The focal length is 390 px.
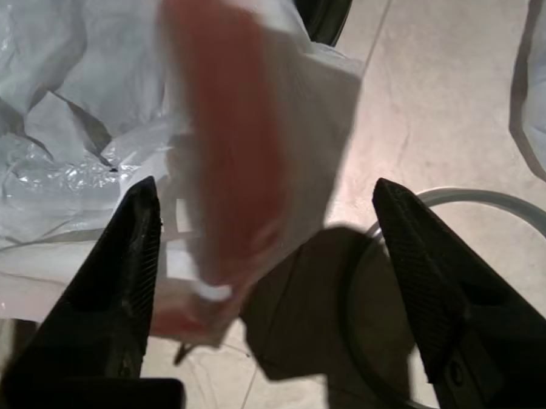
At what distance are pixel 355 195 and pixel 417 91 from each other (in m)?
0.119

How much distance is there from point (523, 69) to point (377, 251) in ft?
0.741

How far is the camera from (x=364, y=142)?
403mm

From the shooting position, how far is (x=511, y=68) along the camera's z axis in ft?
1.295

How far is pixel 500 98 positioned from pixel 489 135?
3.7 centimetres

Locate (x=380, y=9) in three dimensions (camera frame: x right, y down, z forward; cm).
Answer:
(10.7, -19.5, 39.5)

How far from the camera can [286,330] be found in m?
0.414

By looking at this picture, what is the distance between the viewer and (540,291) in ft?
1.328

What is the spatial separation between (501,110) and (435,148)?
71 millimetres

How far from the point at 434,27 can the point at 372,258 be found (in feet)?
0.781

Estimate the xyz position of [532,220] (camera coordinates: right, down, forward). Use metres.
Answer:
(0.256, 0.016, 0.402)

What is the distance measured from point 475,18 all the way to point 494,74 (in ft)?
0.192

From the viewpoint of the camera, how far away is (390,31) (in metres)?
0.396

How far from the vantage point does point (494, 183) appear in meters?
0.401

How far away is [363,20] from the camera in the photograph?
1.303 ft

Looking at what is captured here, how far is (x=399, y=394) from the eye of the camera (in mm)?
412

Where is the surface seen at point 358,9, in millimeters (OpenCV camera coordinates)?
(86, -197, 397)

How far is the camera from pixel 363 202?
1.331 ft
